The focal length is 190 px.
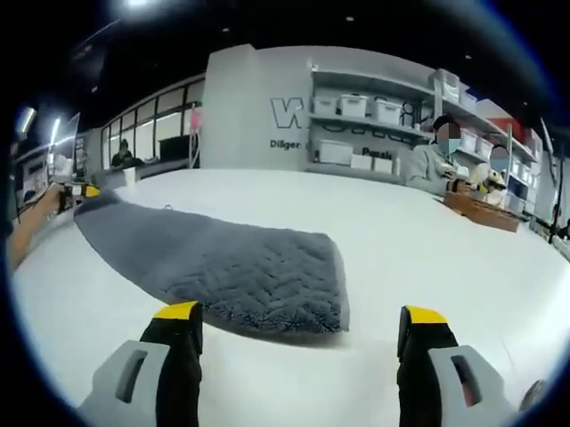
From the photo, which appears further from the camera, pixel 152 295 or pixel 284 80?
pixel 284 80

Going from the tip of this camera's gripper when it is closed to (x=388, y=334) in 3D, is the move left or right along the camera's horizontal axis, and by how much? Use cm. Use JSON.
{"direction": "right", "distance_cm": 6.7}

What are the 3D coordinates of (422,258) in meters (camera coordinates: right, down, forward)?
(0.193, 0.056, 0.234)

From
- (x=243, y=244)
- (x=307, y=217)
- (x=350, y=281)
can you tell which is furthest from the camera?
(x=307, y=217)

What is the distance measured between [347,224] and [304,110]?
246.2 centimetres

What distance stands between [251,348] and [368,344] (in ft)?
0.291

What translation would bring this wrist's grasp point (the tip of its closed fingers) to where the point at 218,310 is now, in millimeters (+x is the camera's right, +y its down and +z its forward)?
(-73, 17, 3)

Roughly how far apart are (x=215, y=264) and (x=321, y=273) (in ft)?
0.366

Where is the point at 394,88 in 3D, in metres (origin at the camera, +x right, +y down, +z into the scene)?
(1.216, -1.619, 1.620)

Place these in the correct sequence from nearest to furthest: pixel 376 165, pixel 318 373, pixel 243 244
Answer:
pixel 318 373 < pixel 243 244 < pixel 376 165

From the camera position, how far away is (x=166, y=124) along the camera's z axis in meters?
3.014

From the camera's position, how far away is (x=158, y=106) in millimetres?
2846

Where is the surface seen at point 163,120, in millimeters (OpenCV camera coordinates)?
(-2918, -2251, 2978)

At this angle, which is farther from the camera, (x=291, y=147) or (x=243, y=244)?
(x=291, y=147)

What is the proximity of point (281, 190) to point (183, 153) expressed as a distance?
3399 mm

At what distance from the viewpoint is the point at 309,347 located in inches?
4.58

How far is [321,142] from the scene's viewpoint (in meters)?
2.053

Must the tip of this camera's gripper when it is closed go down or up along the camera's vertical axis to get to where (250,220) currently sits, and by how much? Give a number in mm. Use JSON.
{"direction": "up", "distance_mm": 58}

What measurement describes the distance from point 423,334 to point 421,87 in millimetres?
2472

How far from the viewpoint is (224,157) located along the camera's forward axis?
260.3 centimetres

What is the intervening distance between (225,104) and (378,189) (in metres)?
2.636

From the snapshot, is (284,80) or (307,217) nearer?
(307,217)

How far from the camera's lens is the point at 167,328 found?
2.58 inches

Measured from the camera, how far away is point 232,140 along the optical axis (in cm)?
251.0

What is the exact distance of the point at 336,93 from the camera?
6.701ft

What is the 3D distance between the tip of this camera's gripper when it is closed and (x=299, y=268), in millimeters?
62

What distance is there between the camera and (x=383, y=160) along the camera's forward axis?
1.997 metres
